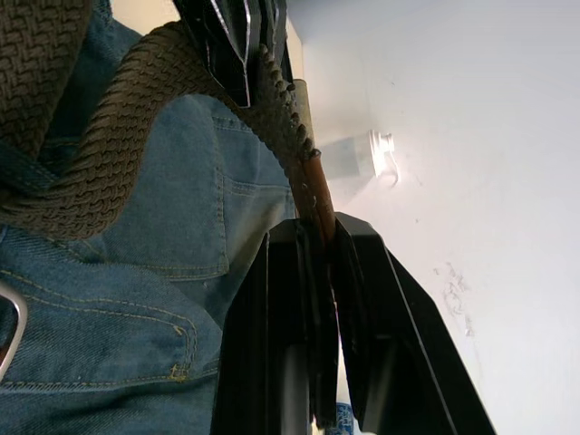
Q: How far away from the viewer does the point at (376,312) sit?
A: Approximately 6.2 centimetres.
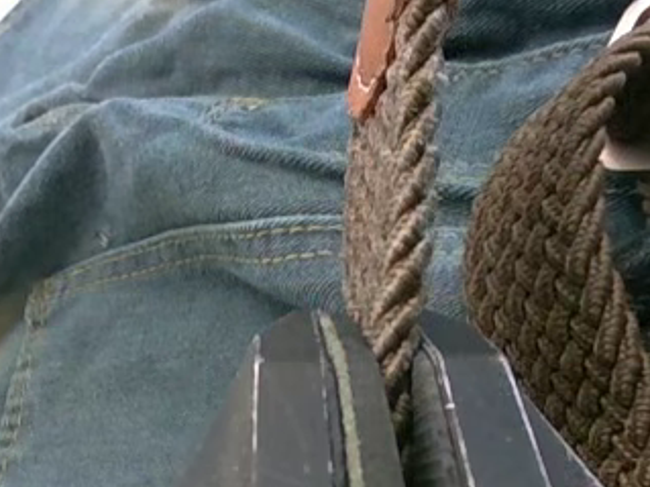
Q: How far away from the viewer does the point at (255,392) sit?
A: Approximately 6.9 centimetres.
